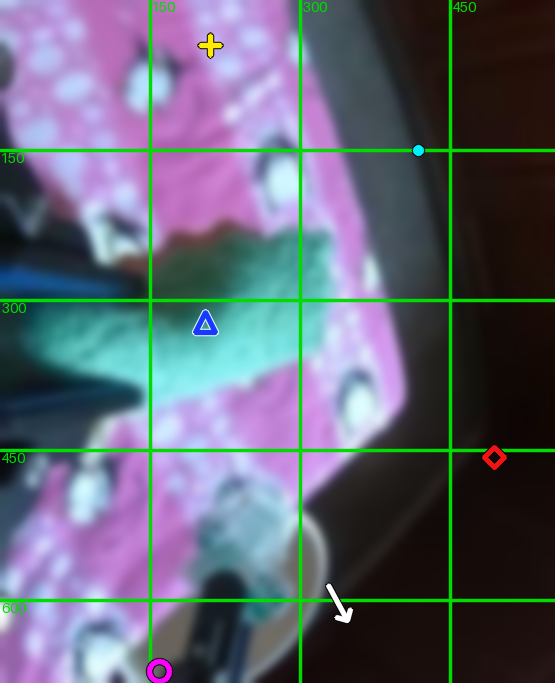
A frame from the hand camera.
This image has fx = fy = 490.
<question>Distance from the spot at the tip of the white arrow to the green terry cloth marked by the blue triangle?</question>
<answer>They're about 1.250 metres apart.</answer>
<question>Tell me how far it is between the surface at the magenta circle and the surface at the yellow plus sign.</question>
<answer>0.609 metres</answer>
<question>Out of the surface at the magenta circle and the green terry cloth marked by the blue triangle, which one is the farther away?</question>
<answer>It would be the surface at the magenta circle.</answer>
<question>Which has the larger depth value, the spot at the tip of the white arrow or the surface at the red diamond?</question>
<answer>The surface at the red diamond is the farther one.</answer>
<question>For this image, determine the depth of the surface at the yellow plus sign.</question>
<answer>Estimated at 0.278 metres.</answer>
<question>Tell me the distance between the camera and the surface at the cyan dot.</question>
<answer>Approximately 1.239 metres.</answer>
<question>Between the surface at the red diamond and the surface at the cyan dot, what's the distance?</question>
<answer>Straight line: 0.969 metres.</answer>
